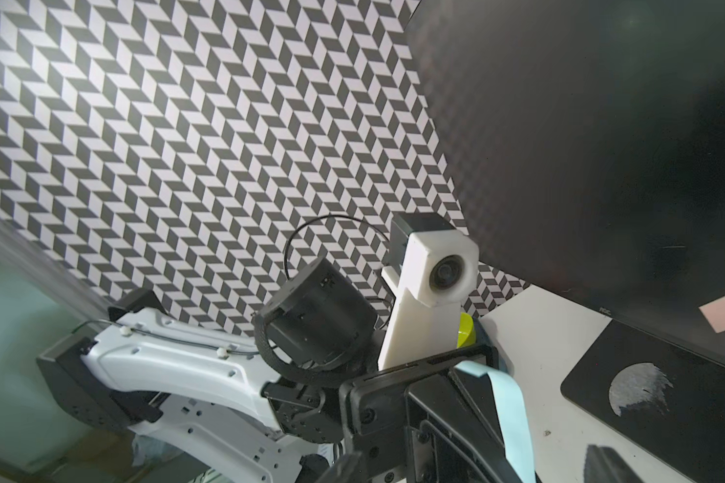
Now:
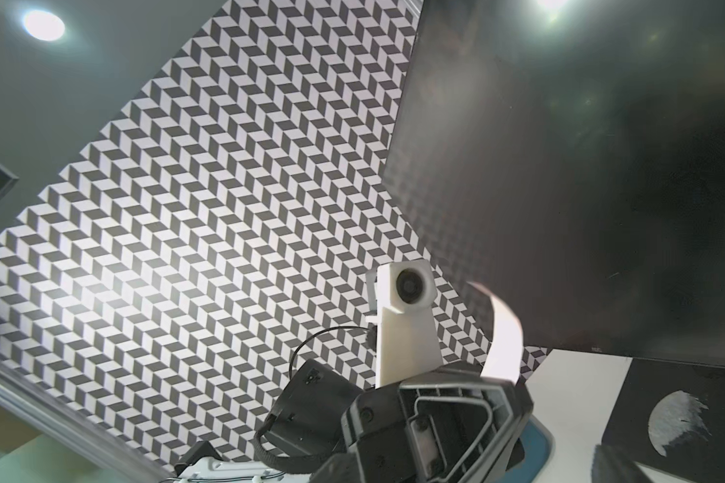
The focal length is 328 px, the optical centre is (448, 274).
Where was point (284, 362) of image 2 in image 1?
[261, 233]
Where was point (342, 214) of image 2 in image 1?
[358, 83]
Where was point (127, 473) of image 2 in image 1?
[70, 300]
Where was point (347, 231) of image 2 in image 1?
[359, 106]
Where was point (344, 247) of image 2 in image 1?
[352, 125]
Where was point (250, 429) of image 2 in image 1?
[214, 291]
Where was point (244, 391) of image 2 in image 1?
[213, 252]
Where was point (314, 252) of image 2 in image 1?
[316, 119]
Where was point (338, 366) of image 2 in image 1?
[319, 251]
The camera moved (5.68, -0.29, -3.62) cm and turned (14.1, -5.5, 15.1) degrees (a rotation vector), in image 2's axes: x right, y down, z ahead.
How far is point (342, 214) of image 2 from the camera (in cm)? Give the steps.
Same point in image 1: (358, 83)
Lens distortion: small, but non-square pixels can throw off triangulation
Depth ≈ 66.7 cm
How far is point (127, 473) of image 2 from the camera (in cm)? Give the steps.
Same point in image 1: (70, 300)
Lens distortion: small, but non-square pixels can throw off triangulation
Depth ≈ 63.2 cm
